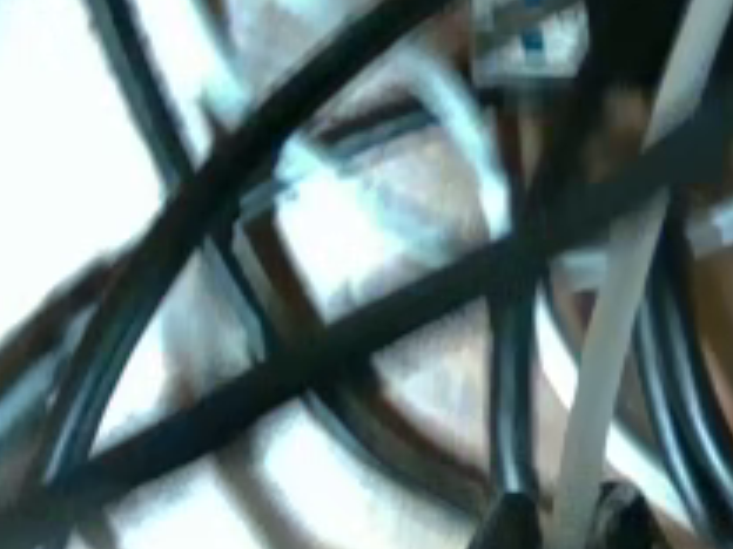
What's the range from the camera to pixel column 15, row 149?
It's 5.3 in away.
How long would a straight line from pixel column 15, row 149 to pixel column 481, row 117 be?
They're about 2.1 in apart.
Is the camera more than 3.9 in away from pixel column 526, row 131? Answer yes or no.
Yes.
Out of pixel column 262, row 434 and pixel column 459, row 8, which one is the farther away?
Looks like pixel column 262, row 434.
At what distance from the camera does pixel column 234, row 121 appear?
Maybe 5.1 in.
